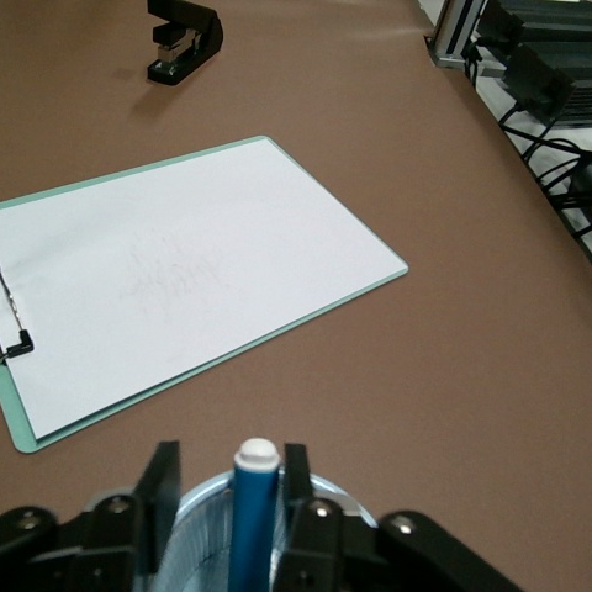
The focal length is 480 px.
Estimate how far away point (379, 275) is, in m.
0.385
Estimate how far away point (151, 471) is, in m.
0.136
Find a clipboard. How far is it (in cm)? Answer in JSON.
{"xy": [143, 276], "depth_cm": 35.4}
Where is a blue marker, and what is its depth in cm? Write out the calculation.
Position in the image: (255, 477)
Edge pixels: (233, 514), (274, 516)
Span in pixels = √((274 − 233)² + (516 − 514)²) = 41 px
Real span ≈ 1.3 cm
Distance from the camera = focal length × real span ÷ span in pixels = 480 × 1.3 ÷ 41 = 15.2 cm
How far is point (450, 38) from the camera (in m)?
0.690
